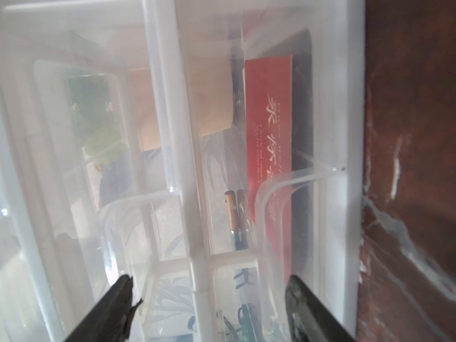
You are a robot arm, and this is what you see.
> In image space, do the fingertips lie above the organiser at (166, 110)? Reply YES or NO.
NO.
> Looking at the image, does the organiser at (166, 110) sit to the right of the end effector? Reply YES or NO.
NO.
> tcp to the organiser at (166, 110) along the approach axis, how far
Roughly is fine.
Approx. 2 cm.
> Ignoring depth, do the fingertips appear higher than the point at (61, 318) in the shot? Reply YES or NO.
YES.
